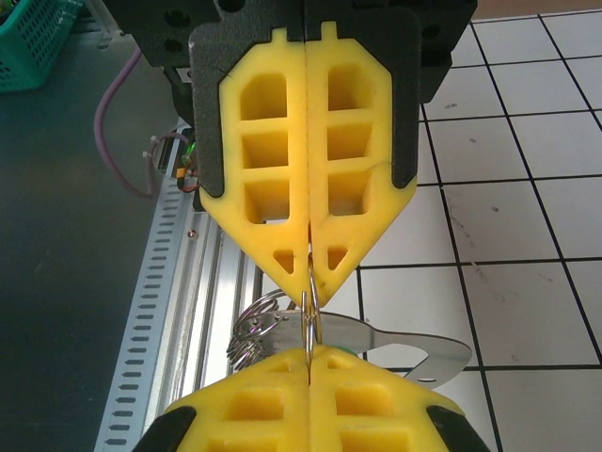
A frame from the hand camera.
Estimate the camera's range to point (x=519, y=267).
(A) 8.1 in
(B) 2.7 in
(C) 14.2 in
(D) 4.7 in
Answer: (C) 14.2 in
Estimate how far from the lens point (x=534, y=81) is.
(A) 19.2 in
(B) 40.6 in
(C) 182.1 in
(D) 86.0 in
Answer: (A) 19.2 in
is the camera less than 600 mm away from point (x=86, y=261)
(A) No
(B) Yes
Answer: (B) Yes
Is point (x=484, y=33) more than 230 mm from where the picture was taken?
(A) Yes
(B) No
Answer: (A) Yes
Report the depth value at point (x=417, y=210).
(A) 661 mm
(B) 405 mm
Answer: (B) 405 mm
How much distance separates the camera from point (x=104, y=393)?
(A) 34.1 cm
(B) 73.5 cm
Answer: (A) 34.1 cm
